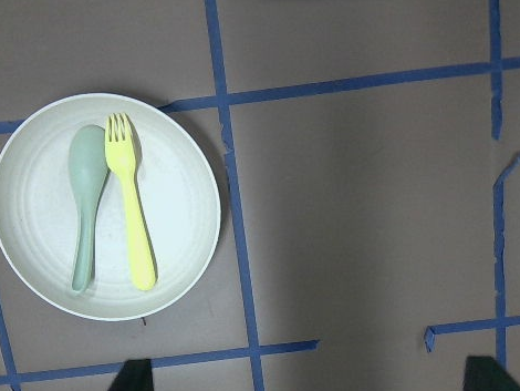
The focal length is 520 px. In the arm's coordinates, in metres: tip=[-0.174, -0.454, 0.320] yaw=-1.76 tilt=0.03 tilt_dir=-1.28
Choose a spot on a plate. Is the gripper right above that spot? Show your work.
Plate: pixel (33, 209)
Going straight down, the gripper lands at: (281, 219)
Error right in the picture: about -0.225 m
Error up in the picture: about 0.013 m
Picture right, in the arm's axes = (cos(yaw), sin(yaw)) = (cos(-1.76), sin(-1.76)) = (-0.188, -0.982)
Picture up, in the arm's axes = (-sin(yaw), cos(yaw)) = (0.982, -0.188)
Move = error right * picture right + error up * picture up = -0.225 * (-0.188, -0.982) + 0.013 * (0.982, -0.188) = (0.055, 0.219) m
Goal = tip + move = (-0.174, -0.454) + (0.055, 0.219) = (-0.119, -0.235) m
Length of the move = sqrt(0.055^2 + 0.219^2) = 0.226 m
Lined up (within 0.02 m)? 0.226 >= 0.02, so no
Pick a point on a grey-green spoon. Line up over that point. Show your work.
Grey-green spoon: pixel (87, 167)
Going straight down, the gripper lands at: (281, 219)
Error right in the picture: about -0.169 m
Error up in the picture: about 0.050 m
Picture right, in the arm's axes = (cos(yaw), sin(yaw)) = (cos(-1.76), sin(-1.76)) = (-0.188, -0.982)
Picture up, in the arm's axes = (-sin(yaw), cos(yaw)) = (0.982, -0.188)
Move = error right * picture right + error up * picture up = -0.169 * (-0.188, -0.982) + 0.050 * (0.982, -0.188) = (0.081, 0.157) m
Goal = tip + move = (-0.174, -0.454) + (0.081, 0.157) = (-0.093, -0.297) m
Length of the move = sqrt(0.081^2 + 0.157^2) = 0.177 m
Lined up before moving (within 0.02 m)? 0.177 >= 0.02, so no
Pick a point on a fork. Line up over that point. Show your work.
Fork: pixel (120, 151)
Going straight down, the gripper lands at: (281, 219)
Error right in the picture: about -0.140 m
Error up in the picture: about 0.064 m
Picture right, in the arm's axes = (cos(yaw), sin(yaw)) = (cos(-1.76), sin(-1.76)) = (-0.188, -0.982)
Picture up, in the arm's axes = (-sin(yaw), cos(yaw)) = (0.982, -0.188)
Move = error right * picture right + error up * picture up = -0.140 * (-0.188, -0.982) + 0.064 * (0.982, -0.188) = (0.089, 0.125) m
Goal = tip + move = (-0.174, -0.454) + (0.089, 0.125) = (-0.085, -0.329) m
Length of the move = sqrt(0.089^2 + 0.125^2) = 0.153 m
Lined up before moving (within 0.02 m)? 0.153 >= 0.02, so no
